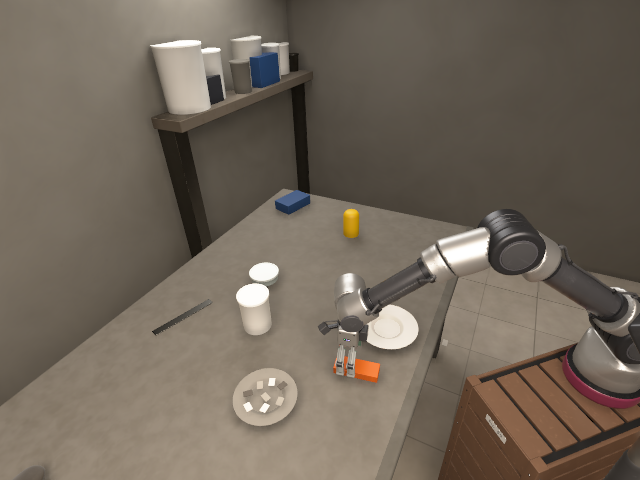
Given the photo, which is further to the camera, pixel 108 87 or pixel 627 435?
pixel 108 87

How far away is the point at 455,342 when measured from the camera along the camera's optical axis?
7.306 ft

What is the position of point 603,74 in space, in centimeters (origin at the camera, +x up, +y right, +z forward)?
(92.7, 158.8, 214.0)

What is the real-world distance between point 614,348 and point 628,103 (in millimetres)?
1947

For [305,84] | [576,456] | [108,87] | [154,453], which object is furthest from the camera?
[305,84]

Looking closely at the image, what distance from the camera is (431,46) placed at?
246.1 centimetres

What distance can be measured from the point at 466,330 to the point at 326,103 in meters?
1.946

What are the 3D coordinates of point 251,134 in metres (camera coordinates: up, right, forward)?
(0.757, -0.492, 2.742)

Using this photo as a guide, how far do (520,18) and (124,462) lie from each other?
2.733m

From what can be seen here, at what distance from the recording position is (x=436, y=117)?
8.760ft

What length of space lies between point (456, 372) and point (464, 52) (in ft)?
6.318

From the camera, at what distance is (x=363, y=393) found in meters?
1.070

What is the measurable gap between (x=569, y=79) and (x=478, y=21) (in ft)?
2.064

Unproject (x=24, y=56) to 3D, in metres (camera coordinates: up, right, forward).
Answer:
(0.682, -1.099, 1.421)

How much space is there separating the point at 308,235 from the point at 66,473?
1.164 m

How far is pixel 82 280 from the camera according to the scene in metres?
1.835

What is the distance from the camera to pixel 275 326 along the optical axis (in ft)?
4.238

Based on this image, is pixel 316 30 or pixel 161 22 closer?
pixel 161 22

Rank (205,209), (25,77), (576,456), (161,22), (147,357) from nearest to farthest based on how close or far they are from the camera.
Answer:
(576,456), (147,357), (25,77), (161,22), (205,209)

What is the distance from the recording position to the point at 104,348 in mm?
1235

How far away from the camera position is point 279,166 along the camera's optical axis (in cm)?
317.5

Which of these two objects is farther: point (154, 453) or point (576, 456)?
point (154, 453)

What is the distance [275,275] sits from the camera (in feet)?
4.805
